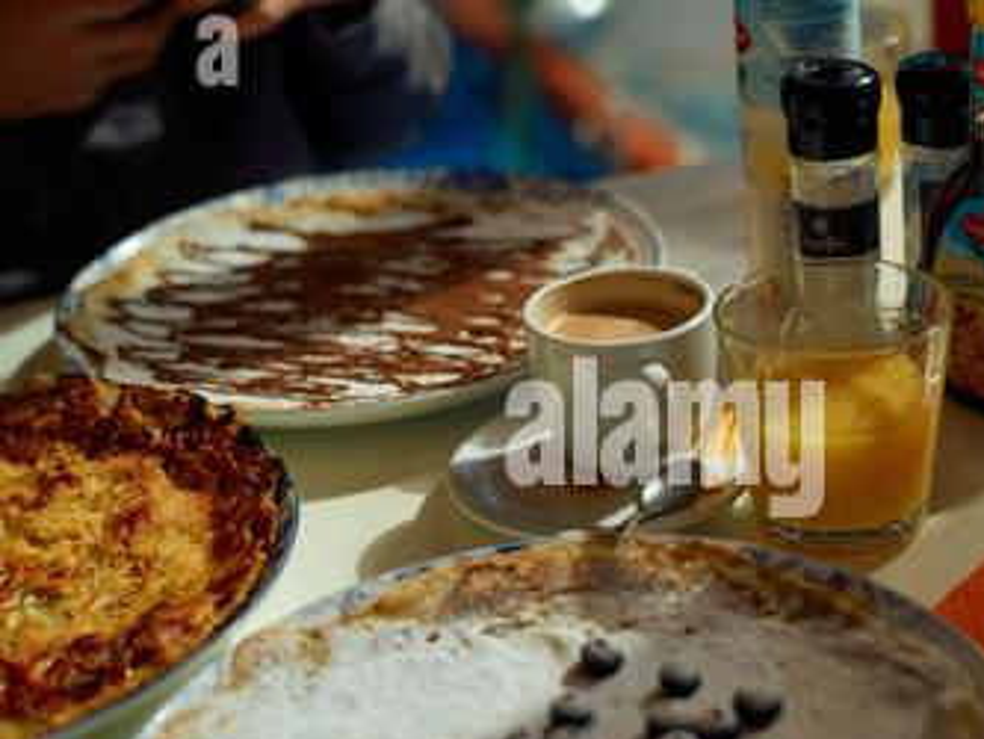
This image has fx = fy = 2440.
Operator: Is the glass of orange juice located at (x=840, y=397) more than 13 centimetres wide, edge to edge? Yes or no?
Robot: No
Operator: More than 10 centimetres wide: is that true of the white coffee cup located at (x=616, y=347)? Yes or no?
Robot: No
